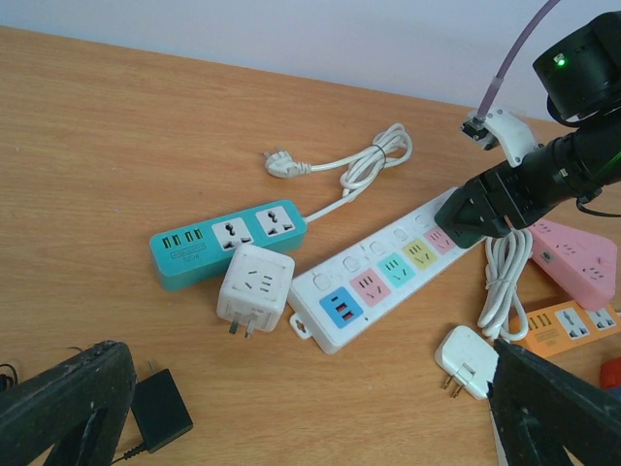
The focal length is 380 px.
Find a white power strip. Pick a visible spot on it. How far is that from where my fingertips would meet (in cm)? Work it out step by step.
Where the fingertips would meet: pixel (310, 364), depth ≈ 9.5 cm
White power strip: pixel (342, 296), depth ≈ 37.7 cm
Ahead = object depth − fingertip depth = 37.7 − 9.5 = 28.2 cm
Right of the fingertips ≈ 3.4 cm
Down from the fingertips ≈ 3.2 cm
Straight-line distance = √(ahead² + right² + down²) = √(28.2² + 3.4² + 3.2²) = 28.6 cm
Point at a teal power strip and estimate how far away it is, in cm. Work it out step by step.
Pixel: (190, 254)
Opposite edges: (155, 265), (303, 218)
Size in the image = √((303 − 155)² + (265 − 218)²) = 155 px
True size ≈ 15.8 cm
Distance = focal length × true size ÷ size in the image = 380 × 15.8 ÷ 155 = 38.7 cm
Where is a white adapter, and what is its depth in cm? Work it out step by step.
Pixel: (259, 274)
Opposite edges: (243, 325), (267, 249)
Size in the image = √((267 − 243)² + (325 − 249)²) = 80 px
True size ≈ 7.2 cm
Distance = focal length × true size ÷ size in the image = 380 × 7.2 ÷ 80 = 34.2 cm
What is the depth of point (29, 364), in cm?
30.1
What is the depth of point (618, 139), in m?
0.297
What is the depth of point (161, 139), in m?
0.476
